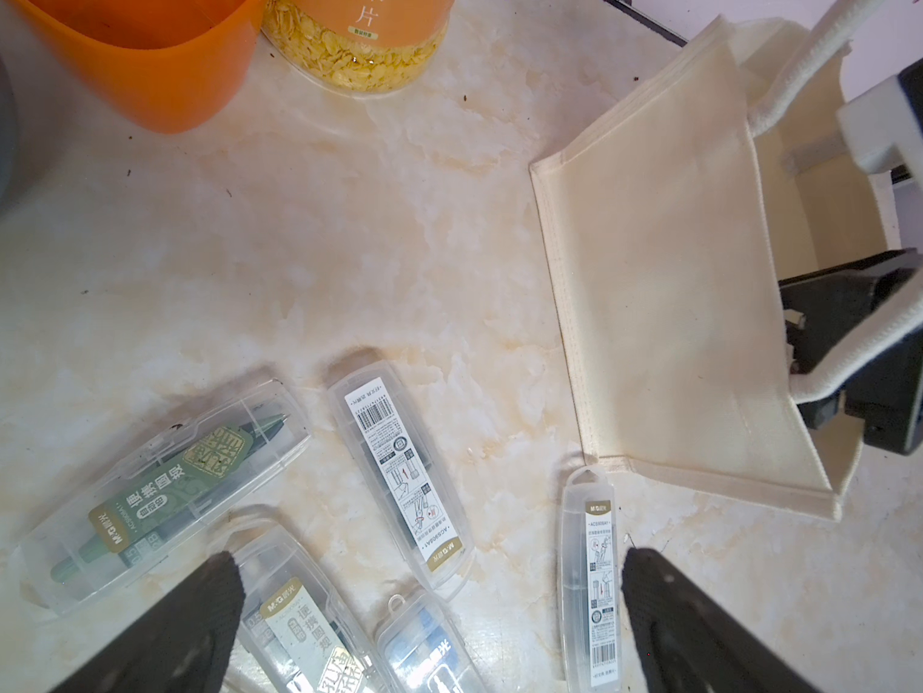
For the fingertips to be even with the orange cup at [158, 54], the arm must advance 15 cm.
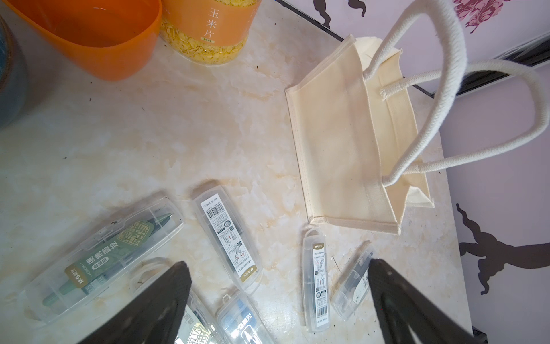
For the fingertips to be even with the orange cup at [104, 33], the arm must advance 22 cm.
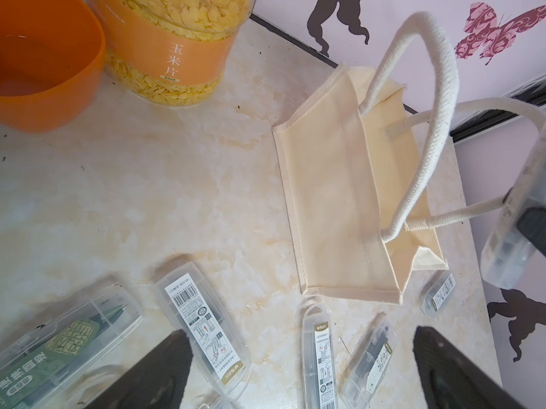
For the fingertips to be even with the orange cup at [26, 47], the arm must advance 20 cm.
